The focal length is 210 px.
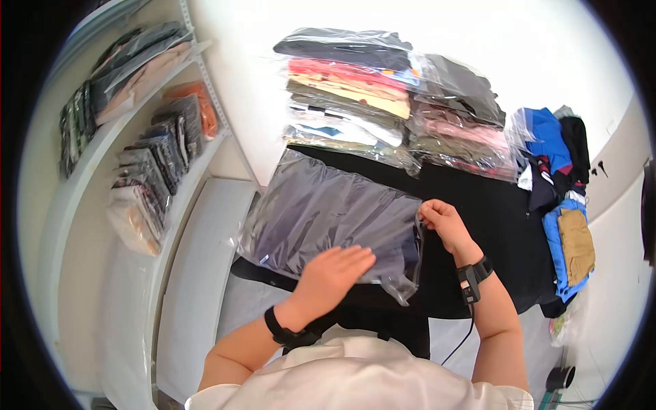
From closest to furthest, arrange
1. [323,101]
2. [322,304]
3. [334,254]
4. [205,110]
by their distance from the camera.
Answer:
[322,304]
[334,254]
[323,101]
[205,110]

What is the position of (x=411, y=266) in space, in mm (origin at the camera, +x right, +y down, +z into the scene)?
(132, 97, 360)

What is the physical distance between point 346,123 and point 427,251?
38.2 cm

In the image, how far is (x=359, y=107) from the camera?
42.8 centimetres

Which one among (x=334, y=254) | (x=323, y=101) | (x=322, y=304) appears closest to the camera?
(x=322, y=304)

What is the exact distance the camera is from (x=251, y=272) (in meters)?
0.389

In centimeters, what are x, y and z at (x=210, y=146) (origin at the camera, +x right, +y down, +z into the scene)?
(-53.9, -28.1, 73.3)

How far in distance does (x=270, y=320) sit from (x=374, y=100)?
0.470 metres

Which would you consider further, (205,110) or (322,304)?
(205,110)

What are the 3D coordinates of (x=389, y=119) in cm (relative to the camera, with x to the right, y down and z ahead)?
(12.0, -22.4, 45.9)

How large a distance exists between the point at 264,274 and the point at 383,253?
9.10 inches

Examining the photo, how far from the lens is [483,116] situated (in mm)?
373

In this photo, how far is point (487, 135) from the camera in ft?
1.396

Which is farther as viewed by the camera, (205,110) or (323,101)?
(205,110)

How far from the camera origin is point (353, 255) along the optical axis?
0.335 metres

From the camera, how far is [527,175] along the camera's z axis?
1.703ft

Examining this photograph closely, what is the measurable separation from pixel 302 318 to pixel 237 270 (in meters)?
0.196

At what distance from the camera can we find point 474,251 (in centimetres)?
31.2

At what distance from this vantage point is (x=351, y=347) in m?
0.312

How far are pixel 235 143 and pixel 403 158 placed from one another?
90.4 centimetres

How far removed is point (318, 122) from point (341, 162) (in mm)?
146

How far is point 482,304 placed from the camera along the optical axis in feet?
0.905

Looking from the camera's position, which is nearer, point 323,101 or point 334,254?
point 334,254
